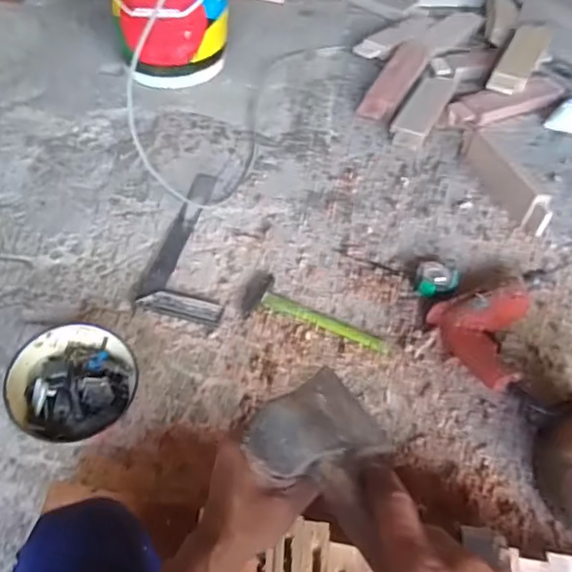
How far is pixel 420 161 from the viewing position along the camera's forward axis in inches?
48.34

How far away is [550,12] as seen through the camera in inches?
64.10

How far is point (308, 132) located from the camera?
50.18 inches

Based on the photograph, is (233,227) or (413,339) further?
(233,227)

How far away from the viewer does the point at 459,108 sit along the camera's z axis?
4.366 ft

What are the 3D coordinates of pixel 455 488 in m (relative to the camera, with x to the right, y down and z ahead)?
(0.222, 0.275, 0.784)

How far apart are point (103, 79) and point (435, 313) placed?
1025 mm

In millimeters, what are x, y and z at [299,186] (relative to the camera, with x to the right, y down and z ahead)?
(20, -196, 1139)

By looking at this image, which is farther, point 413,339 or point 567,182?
point 567,182

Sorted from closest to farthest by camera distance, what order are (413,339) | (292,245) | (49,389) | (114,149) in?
1. (49,389)
2. (413,339)
3. (292,245)
4. (114,149)

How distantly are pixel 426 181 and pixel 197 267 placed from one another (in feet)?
1.670

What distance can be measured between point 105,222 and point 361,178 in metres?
0.526

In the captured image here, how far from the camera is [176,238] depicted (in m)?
1.034

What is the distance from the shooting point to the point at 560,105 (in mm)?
1331

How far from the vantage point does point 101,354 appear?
31.50 inches

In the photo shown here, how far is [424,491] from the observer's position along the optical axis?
0.786 meters

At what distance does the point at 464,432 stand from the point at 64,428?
575mm

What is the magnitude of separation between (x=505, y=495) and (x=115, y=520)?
22.31 inches

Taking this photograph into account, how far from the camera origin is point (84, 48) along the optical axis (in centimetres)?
148.7

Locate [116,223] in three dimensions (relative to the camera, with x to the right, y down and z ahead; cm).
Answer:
(-33.2, -12.2, 105.0)

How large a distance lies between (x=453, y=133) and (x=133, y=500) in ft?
3.295

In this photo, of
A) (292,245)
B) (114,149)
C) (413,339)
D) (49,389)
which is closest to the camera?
(49,389)

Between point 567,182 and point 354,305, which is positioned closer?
point 354,305
